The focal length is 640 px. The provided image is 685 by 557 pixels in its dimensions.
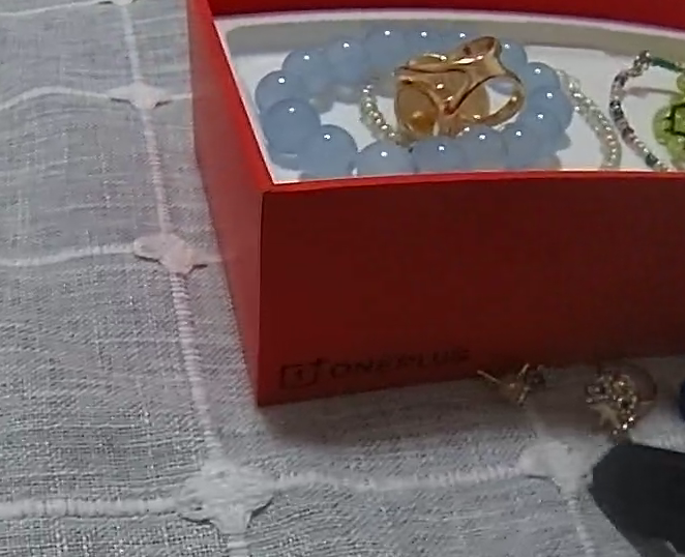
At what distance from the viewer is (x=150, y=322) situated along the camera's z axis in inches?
6.09

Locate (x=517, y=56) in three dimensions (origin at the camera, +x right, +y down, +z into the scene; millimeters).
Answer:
(46, -58, 182)

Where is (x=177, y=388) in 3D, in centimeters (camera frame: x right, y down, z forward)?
(-3.3, 2.2, 14.4)

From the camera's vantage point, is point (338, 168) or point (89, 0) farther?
point (89, 0)

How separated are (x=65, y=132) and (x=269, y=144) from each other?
89mm

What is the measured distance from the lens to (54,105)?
210mm

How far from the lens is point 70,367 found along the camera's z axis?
0.144 meters

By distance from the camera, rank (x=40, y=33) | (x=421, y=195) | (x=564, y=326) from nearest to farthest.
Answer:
(x=421, y=195), (x=564, y=326), (x=40, y=33)

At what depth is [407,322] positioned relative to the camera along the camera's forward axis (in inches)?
5.34

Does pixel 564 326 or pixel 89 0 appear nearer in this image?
pixel 564 326

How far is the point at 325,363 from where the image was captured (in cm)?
13.9

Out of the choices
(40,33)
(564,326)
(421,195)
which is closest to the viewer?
(421,195)

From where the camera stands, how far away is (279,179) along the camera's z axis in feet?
0.442

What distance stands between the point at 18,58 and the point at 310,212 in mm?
168

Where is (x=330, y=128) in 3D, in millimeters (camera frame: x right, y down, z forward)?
(-2, -30, 147)

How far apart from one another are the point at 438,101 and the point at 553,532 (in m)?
0.090

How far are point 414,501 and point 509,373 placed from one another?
0.039 metres

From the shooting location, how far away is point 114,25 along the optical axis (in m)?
0.246

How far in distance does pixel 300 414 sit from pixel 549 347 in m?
0.056

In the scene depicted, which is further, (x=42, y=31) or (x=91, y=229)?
(x=42, y=31)

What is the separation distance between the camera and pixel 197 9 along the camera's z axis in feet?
0.499

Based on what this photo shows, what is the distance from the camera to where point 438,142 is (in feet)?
0.491

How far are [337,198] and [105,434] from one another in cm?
6.5
